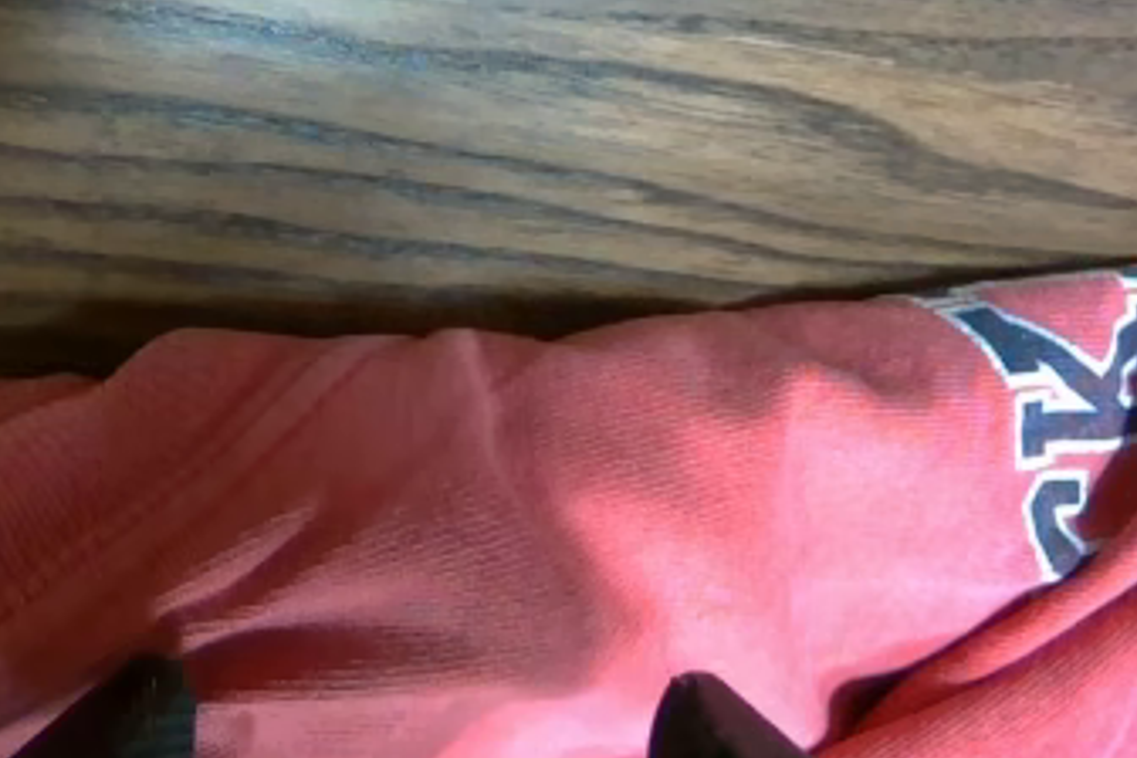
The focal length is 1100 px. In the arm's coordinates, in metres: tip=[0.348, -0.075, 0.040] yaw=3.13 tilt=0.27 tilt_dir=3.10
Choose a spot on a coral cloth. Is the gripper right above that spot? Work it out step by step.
Coral cloth: pixel (1060, 526)
Where the gripper would land: (383, 610)
Error right in the image ≈ 0.096 m
Error up in the image ≈ -0.016 m (measured in the arm's xy plane; from this camera angle, the point appears above the landing spot)
Image right, in the arm's axes = (cos(yaw), sin(yaw)) = (cos(3.13), sin(3.13)) = (-1.000, 0.012)
Image up, in the arm's axes = (-sin(yaw), cos(yaw)) = (-0.012, -1.000)
Move = error right * image right + error up * image up = 0.096 * (-1.000, 0.012) + (-0.016) * (-0.012, -1.000) = (-0.096, 0.017) m
New position = tip + move = (0.348, -0.075) + (-0.096, 0.017) = (0.252, -0.058) m
Distance to move = sqrt((-0.096)^2 + 0.017^2) = 0.097 m
Lined up (within 0.02 m)? 0.097 >= 0.02, so no
